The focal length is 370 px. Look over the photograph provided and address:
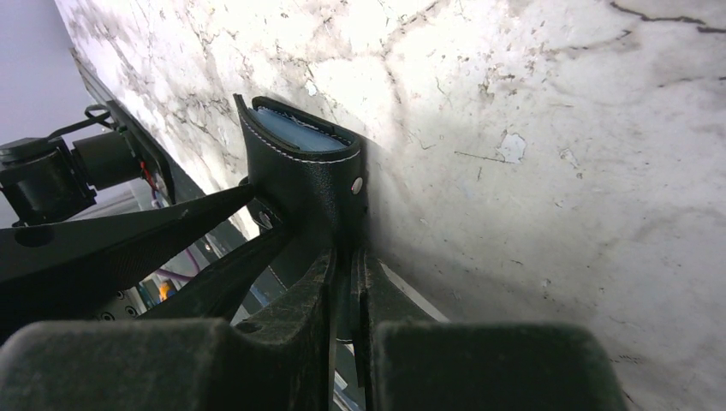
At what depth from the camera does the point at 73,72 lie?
61.4cm

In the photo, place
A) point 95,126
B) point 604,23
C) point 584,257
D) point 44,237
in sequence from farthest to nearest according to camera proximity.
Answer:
1. point 95,126
2. point 44,237
3. point 584,257
4. point 604,23

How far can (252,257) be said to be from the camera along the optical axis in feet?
0.502

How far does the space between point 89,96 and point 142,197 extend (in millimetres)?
196

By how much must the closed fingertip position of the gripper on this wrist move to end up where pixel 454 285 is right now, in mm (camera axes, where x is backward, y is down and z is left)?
(23, 8, -37)

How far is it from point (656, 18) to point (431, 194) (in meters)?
0.068

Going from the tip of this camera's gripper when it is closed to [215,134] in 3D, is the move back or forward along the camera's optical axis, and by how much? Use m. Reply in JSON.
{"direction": "forward", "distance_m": 0.096}

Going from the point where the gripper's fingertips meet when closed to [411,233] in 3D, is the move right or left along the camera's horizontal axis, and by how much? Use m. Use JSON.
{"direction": "right", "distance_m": 0.023}

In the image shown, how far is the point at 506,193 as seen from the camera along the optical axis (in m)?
0.095

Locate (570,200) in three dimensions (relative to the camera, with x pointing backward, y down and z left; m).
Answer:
(-0.083, -0.002, -0.046)

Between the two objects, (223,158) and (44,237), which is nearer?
(44,237)

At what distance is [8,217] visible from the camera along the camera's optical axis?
0.371 meters

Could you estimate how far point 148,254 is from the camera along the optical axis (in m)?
0.136

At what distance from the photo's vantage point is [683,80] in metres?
0.061

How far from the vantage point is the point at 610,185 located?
7.6 cm

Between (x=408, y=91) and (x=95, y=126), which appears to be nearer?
(x=408, y=91)

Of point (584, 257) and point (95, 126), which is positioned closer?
point (584, 257)

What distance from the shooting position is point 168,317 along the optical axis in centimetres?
12.1

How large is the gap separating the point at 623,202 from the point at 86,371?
0.089 meters

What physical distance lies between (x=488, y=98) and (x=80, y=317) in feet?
0.485

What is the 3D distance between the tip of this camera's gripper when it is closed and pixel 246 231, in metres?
0.157

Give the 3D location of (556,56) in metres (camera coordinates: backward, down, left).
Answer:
(-0.074, -0.030, -0.038)

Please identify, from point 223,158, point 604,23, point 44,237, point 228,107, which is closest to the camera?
point 604,23

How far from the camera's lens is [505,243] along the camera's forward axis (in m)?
0.102

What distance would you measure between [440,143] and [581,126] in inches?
1.48

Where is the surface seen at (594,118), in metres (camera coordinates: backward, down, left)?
(-0.073, -0.018, -0.045)

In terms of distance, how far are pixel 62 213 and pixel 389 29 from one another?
1.480 feet
